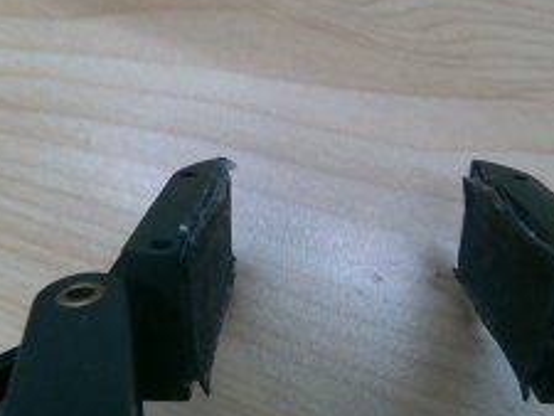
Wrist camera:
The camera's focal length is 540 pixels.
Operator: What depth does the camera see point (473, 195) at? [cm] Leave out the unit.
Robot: 9.2
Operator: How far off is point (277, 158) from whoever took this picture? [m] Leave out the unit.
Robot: 0.125
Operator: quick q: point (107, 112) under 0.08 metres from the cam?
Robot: No.
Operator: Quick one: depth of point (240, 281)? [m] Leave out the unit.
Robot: 0.111
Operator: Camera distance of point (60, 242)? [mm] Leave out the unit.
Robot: 116
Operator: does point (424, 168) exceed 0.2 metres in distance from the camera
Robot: No.
